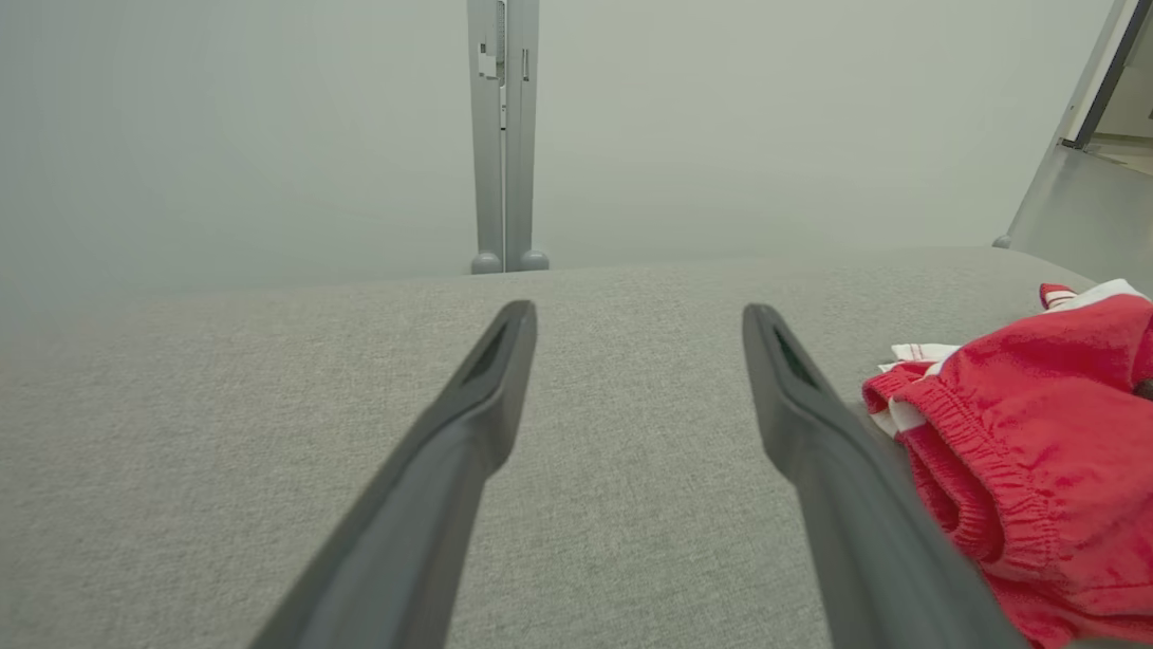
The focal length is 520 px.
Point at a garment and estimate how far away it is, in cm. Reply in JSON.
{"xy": [1115, 511], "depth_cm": 19.4}
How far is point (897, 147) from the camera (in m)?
0.826
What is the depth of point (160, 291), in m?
0.601
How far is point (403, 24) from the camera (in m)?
0.553
